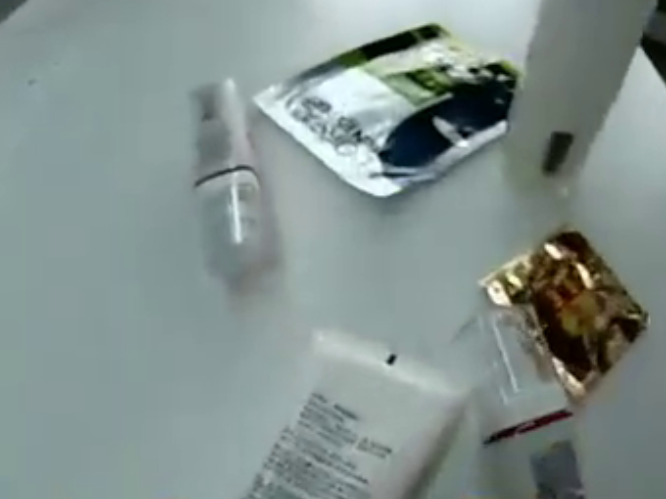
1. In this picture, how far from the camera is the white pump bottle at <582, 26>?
Roughly 11.2 centimetres from the viewpoint.
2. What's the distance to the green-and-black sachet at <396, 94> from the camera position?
About 23.2 centimetres.
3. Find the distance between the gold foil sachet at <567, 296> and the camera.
The depth is 16.0 centimetres.
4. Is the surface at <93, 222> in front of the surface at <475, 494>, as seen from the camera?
Nope.
